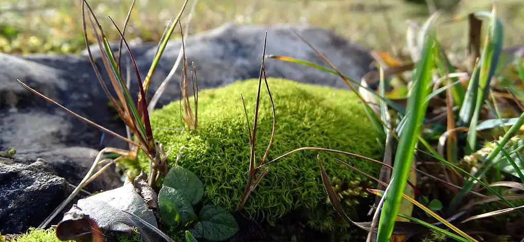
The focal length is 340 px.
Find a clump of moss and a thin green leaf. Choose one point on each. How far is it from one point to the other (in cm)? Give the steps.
Clump of moss: pixel (290, 133), depth ≈ 12.2 cm
Thin green leaf: pixel (485, 74), depth ≈ 13.2 cm
Offset across the image ≈ 7.9 cm
Depth offset = 13.2 - 12.2 = 1.0 cm
Straight-line distance = √(offset across the image² + depth offset²) = √(7.9² + 1.0²) = 8.0 cm
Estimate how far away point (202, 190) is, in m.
0.11
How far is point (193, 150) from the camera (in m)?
0.12
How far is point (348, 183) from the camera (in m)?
0.11
